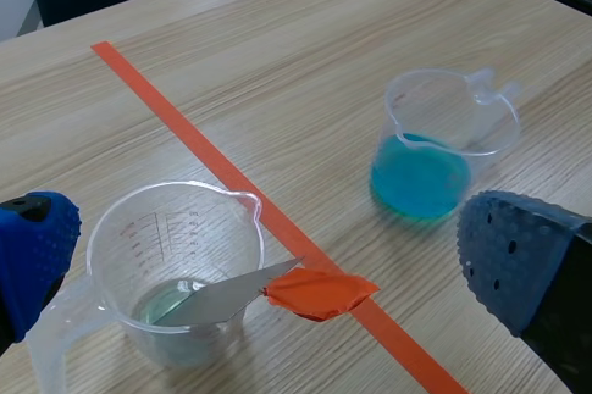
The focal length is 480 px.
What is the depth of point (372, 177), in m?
0.381
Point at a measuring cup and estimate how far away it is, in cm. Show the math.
Position in the image: (448, 125)
Edge pixels: (432, 217), (460, 73)
Apparent size = sqrt((460 - 432)**2 + (217 - 73)**2) = 147 px
Real size ~ 11.0 cm
Distance from the camera = focal length * real size / apparent size = 480 * 11.0 / 147 = 35.9 cm
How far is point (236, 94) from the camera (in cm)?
46.8
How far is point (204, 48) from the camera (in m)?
0.519
